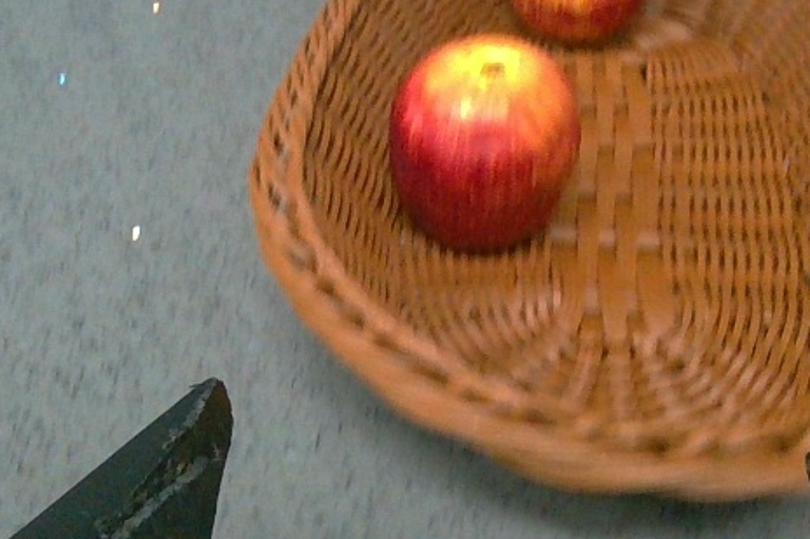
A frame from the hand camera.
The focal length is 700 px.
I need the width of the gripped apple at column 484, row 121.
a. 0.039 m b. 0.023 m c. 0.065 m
c. 0.065 m
